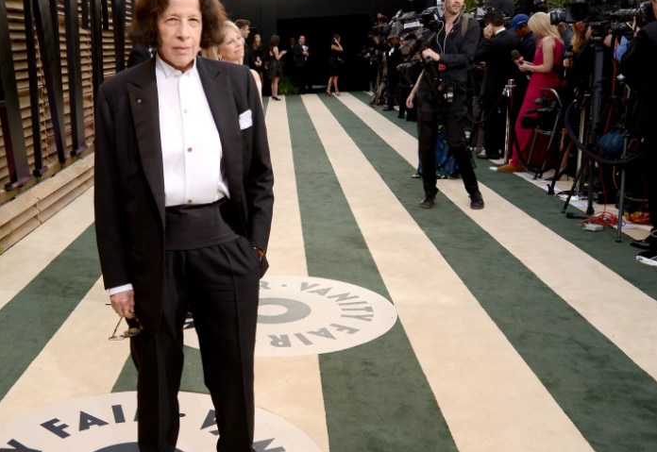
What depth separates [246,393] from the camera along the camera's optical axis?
8.09 feet

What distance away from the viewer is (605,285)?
16.7ft

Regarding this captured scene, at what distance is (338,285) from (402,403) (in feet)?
5.94

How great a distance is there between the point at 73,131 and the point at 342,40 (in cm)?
1635

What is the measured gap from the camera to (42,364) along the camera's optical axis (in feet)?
12.8

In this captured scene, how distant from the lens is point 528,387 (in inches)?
142

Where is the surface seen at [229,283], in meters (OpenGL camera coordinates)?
(-0.31, -0.18, -2.38)

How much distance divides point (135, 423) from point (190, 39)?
1830 mm

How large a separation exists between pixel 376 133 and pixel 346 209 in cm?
598

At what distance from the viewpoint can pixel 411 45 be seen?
7.87 m

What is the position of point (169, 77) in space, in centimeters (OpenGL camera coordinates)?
(-49, 46, -233)

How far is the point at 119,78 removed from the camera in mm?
2298

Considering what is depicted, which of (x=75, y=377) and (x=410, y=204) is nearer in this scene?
(x=75, y=377)

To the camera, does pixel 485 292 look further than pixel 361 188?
No

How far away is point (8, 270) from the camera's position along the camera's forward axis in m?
5.59

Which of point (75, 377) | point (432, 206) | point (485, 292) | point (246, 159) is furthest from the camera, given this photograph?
point (432, 206)

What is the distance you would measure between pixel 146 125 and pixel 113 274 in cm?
48

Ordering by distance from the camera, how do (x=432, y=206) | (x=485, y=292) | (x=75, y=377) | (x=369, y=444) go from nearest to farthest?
(x=369, y=444), (x=75, y=377), (x=485, y=292), (x=432, y=206)

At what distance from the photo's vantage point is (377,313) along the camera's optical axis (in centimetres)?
461

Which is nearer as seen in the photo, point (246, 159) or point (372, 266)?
point (246, 159)

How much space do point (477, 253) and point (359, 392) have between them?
268 cm

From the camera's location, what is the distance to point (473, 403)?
11.3 feet

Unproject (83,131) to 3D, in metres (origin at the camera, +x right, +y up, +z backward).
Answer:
(-3.00, 1.15, -9.17)
